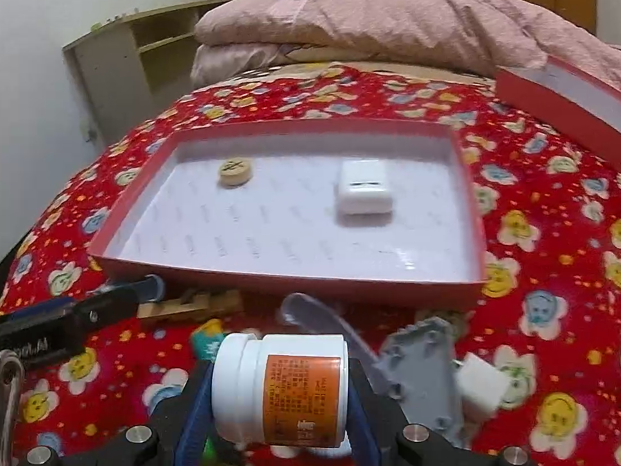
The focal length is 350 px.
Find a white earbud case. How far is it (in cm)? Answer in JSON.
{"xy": [364, 189], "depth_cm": 23.9}
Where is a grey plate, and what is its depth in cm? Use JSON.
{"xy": [426, 374], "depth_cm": 16.5}
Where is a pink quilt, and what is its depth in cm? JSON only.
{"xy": [392, 26], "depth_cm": 59.6}
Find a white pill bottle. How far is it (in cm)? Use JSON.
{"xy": [297, 391], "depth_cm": 10.1}
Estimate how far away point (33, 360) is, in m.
0.12
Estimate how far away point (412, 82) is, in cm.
47.0
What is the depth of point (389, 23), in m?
0.60
